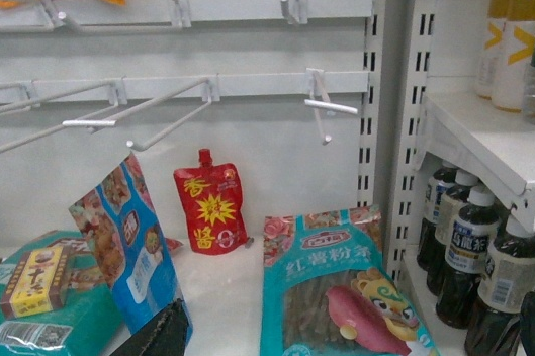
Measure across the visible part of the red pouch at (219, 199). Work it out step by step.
Physical span ≈ 9.5 cm
Opposite edges: (183, 208), (242, 194)
Span in the image = sqrt((242 - 183)^2 + (208 - 194)^2) = 61 px
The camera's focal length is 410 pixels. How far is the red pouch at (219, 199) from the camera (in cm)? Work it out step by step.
Depth = focal length * physical span / span in the image = 410 * 9.5 / 61 = 63.9 cm
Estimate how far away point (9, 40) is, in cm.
54.8
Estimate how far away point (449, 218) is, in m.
0.580
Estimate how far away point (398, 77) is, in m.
0.637
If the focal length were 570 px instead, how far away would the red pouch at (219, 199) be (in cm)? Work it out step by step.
Depth = focal length * physical span / span in the image = 570 * 9.5 / 61 = 88.8 cm
